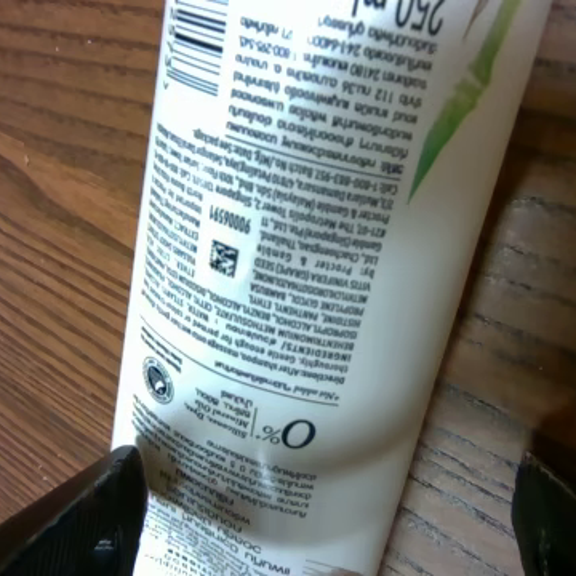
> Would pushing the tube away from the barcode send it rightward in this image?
yes
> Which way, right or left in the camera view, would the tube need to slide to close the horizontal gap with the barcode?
left
